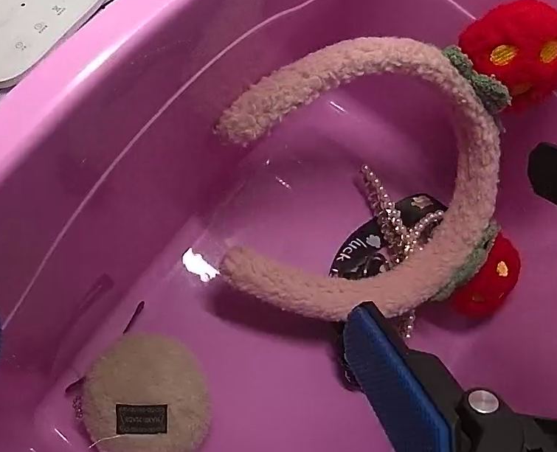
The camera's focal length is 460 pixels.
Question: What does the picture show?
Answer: A gripper reaches toward a fuzzy pink headband with red plush decorations in a pink tub that also holds a round beige fuzzy item and some beaded and black accessories.

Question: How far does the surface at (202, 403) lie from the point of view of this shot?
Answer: 8.5 inches

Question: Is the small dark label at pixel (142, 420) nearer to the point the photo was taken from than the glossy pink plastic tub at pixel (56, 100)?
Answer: No

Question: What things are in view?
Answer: A fuzzy pink headband with red plush decorations, a round beige fuzzy item with a dark label, a beaded accessory, a black item with white lettering, a pink tub, part of a white object at the top left corner and a blue and black gripper.

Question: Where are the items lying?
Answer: They are inside a glossy pink plastic tub.

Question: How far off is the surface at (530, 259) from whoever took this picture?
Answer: 11.2 inches

